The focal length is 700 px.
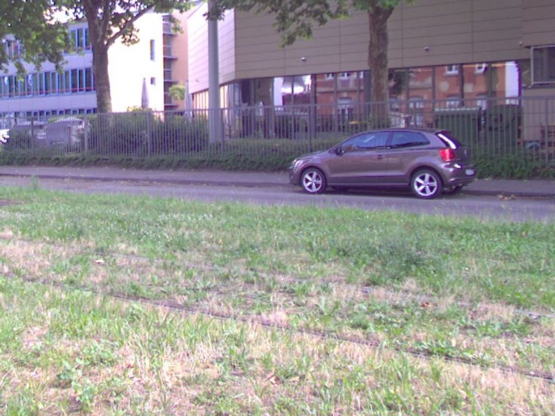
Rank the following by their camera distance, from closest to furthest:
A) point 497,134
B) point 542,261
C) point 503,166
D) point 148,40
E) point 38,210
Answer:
1. point 542,261
2. point 38,210
3. point 503,166
4. point 497,134
5. point 148,40

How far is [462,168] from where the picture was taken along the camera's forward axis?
591 inches

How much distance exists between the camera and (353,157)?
1569cm

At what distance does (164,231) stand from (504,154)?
12173 mm

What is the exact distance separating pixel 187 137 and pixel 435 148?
10845 mm

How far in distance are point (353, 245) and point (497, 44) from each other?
20.2 metres

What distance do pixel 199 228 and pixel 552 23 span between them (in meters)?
15.0

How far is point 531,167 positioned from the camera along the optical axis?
719 inches

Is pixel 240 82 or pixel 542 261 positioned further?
pixel 240 82

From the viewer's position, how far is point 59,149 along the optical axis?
2762 centimetres

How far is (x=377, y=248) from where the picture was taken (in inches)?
301

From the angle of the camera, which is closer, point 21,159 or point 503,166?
point 503,166

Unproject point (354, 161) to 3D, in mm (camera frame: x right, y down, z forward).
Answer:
(1572, -981, 15662)

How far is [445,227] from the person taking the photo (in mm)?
9905

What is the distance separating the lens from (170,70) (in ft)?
207

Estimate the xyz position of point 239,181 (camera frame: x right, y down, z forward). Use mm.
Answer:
(-1091, -723, 19830)

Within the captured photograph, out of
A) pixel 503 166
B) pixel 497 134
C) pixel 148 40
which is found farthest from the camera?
pixel 148 40

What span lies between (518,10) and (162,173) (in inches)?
521

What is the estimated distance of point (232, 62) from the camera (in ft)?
102

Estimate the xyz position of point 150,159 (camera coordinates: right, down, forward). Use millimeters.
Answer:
(-4425, -1620, 24061)

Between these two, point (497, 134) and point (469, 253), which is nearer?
point (469, 253)

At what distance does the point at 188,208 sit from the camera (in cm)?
1196

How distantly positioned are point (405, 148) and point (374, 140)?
1603mm
